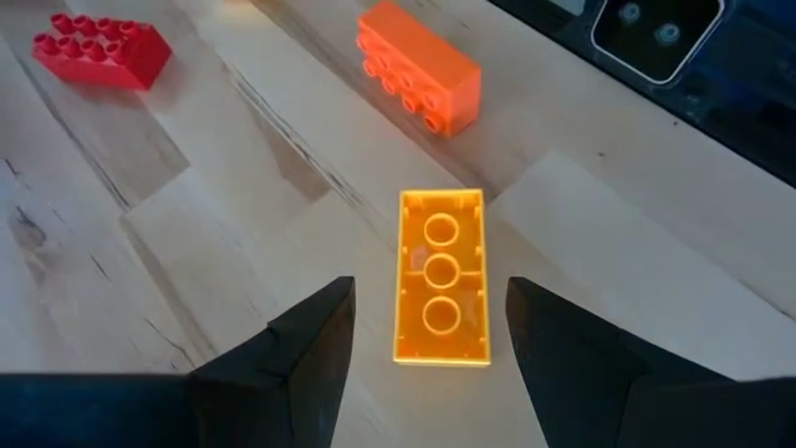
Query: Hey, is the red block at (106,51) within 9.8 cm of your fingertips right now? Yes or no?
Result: No.
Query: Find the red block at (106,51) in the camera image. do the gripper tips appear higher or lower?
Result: Lower.
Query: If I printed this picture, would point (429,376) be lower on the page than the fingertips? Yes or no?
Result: Yes.
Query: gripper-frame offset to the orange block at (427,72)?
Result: 0.1 cm to the right, then 5.9 cm up, then 9.0 cm forward.
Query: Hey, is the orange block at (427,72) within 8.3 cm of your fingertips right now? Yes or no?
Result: No.
